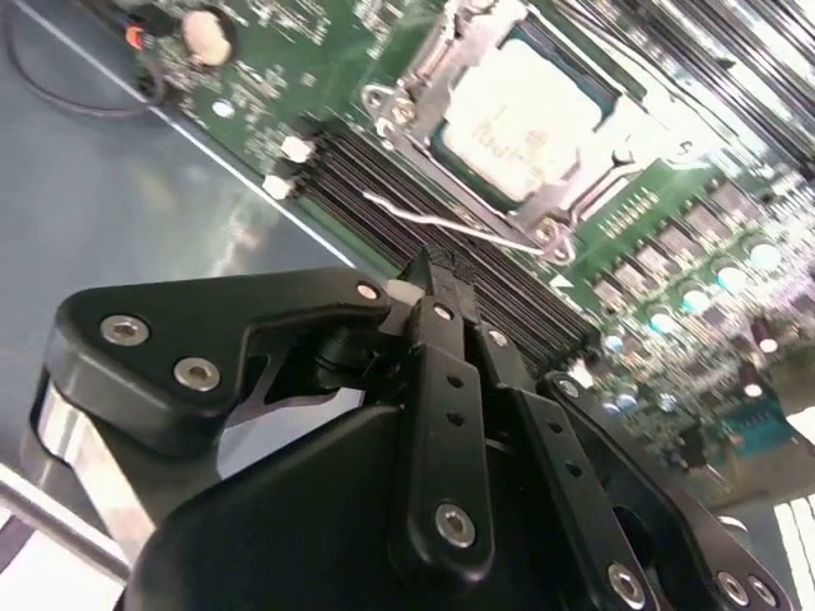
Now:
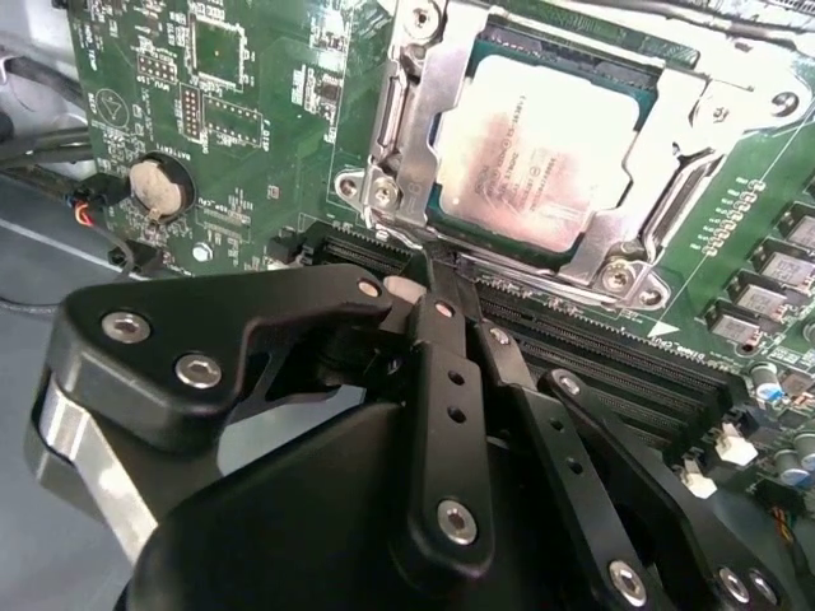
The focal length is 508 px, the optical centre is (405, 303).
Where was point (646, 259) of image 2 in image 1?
[568, 224]
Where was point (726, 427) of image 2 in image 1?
[579, 360]
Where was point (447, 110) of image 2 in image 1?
[472, 66]
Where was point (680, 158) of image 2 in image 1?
[615, 161]
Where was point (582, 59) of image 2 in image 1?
[576, 67]
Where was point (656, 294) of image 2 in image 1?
[565, 254]
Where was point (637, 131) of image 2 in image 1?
[593, 132]
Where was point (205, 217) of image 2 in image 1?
[238, 79]
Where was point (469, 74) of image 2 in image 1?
[497, 46]
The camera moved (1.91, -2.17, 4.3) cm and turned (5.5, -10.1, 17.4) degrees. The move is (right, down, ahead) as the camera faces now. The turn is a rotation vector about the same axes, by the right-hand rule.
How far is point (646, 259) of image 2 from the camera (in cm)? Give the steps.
Same point in image 1: (568, 224)
Lens distortion: small
With the camera's turn undone = (568, 224) rotated by (-5.5, 10.1, -17.4) degrees = (642, 207)
Disparity in y = 207 - 259 = -52 px
Pixels from centre = 207 - 303 = -96 px
Depth = (focal length · move down - pixels from centre · move ahead) / disparity = (508 · (-2.17) - (-96) · 4.3) / (-52) = (-1102.36 - (-412.8)) / (-52) = -689.56 / (-52) = 13.3 cm
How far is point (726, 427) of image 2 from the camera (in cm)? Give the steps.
Same point in image 1: (579, 360)
Lens distortion: small
With the camera's turn undone = (579, 360) rotated by (-5.5, 10.1, -17.4) degrees = (706, 342)
Disparity in y = 342 - 427 = -85 px
Pixels from centre = 342 - 303 = 39 px
Depth = (focal length · move down - pixels from centre · move ahead) / disparity = (508 · (-2.17) - 39 · 4.3) / (-85) = (-1102.36 - 167.7) / (-85) = -1270.06 / (-85) = 14.9 cm
